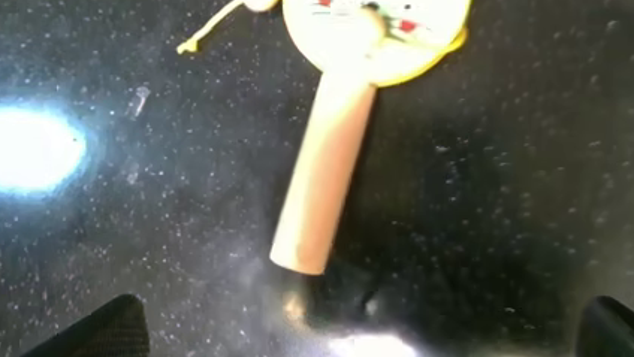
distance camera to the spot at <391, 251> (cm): 13.7
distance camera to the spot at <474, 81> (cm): 12.9
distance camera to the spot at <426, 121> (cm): 13.3
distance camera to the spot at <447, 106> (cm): 13.2
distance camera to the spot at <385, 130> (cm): 13.6
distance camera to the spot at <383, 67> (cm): 12.5
